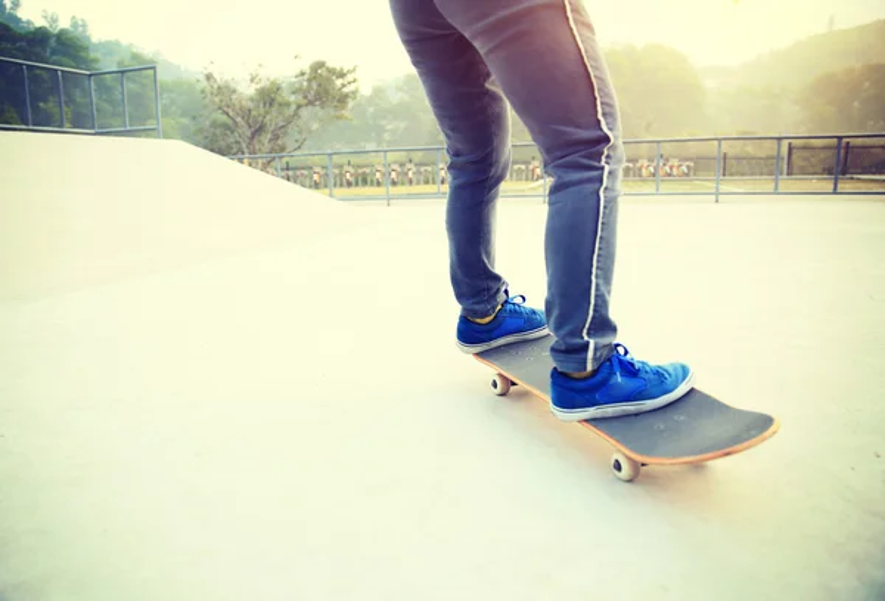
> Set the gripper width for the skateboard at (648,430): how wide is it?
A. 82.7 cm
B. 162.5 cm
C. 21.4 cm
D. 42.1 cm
C
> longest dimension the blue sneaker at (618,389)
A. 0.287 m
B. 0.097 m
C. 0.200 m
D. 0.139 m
A
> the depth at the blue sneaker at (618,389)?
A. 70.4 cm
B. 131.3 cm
B
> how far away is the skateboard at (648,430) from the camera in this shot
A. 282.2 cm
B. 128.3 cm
B
